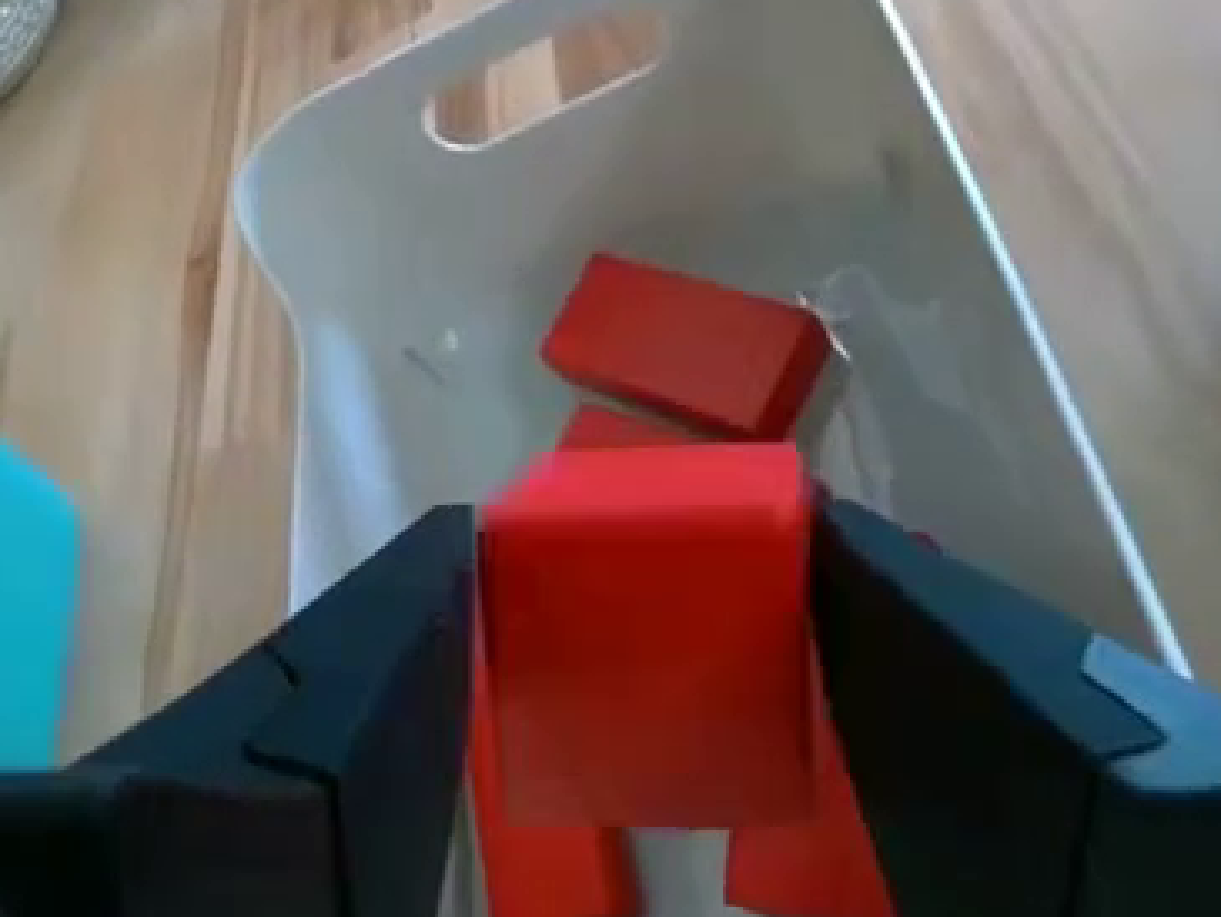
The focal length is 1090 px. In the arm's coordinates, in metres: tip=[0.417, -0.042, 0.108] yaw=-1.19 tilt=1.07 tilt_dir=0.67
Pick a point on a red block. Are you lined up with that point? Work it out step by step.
Red block: pixel (643, 634)
Going straight down, the gripper lands at: (649, 547)
Error right in the image ≈ 0.001 m
Error up in the image ≈ -0.011 m
Image right, in the arm's axes = (cos(yaw), sin(yaw)) = (cos(-1.19), sin(-1.19)) = (0.372, -0.928)
Image up, in the arm's axes = (-sin(yaw), cos(yaw)) = (0.928, 0.372)
Move = error right × image right + error up × image up = 0.001 × (0.372, -0.928) + (-0.011) × (0.928, 0.372) = (-0.010, -0.005) m
Target = tip + move = (0.417, -0.042) + (-0.010, -0.005) = (0.407, -0.047) m
Distance to move = √((-0.010)² + (-0.005)²) = 0.011 m
Lined up (within 0.02 m)? 0.011 < 0.02, so yes
